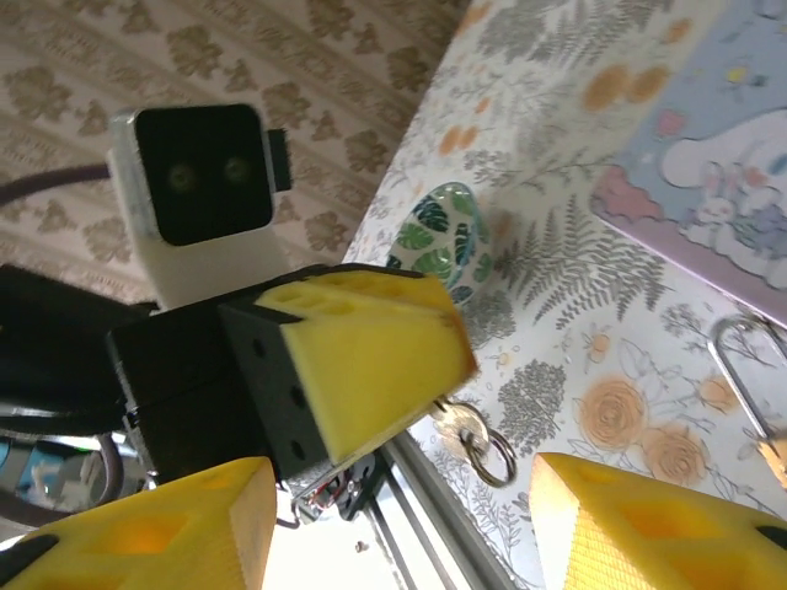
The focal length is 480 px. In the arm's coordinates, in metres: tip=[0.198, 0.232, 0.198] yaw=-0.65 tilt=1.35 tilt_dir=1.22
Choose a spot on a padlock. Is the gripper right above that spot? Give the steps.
Padlock: at (723, 363)
Going straight down, the gripper lands: right of the picture
Gap right in the picture ≈ 0.022 m (measured in the arm's xy plane; from this camera angle, the point appears left of the landing spot)
Gap up in the picture ≈ 0.075 m
Picture right, in the arm's axes = (cos(yaw), sin(yaw)) = (cos(-0.65), sin(-0.65)) = (0.796, -0.605)
Picture up, in the arm's axes = (-sin(yaw), cos(yaw)) = (0.605, 0.796)
Move = gap right × picture right + gap up × picture up = 0.022 × (0.796, -0.605) + 0.075 × (0.605, 0.796) = (0.063, 0.046) m
New position = tip + move = (0.198, 0.232) + (0.063, 0.046) = (0.261, 0.278) m
Distance to move = √(0.063² + 0.046²) = 0.078 m
Lined up (within 0.02 m)? 0.078 ≥ 0.02, so no
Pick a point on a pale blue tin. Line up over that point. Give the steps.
Pale blue tin: at (726, 161)
Going straight down, the gripper lands: right of the picture
Gap right in the picture ≈ 0.071 m (measured in the arm's xy plane; from this camera angle, the point appears left of the landing spot)
Gap up in the picture ≈ 0.121 m
Picture right, in the arm's axes = (cos(yaw), sin(yaw)) = (cos(-0.65), sin(-0.65)) = (0.796, -0.605)
Picture up, in the arm's axes = (-sin(yaw), cos(yaw)) = (0.605, 0.796)
Move = gap right × picture right + gap up × picture up = 0.071 × (0.796, -0.605) + 0.121 × (0.605, 0.796) = (0.130, 0.053) m
New position = tip + move = (0.198, 0.232) + (0.130, 0.053) = (0.328, 0.285) m
Distance to move = √(0.130² + 0.053²) = 0.140 m
Lined up before moving (within 0.02 m)? 0.140 ≥ 0.02, so no
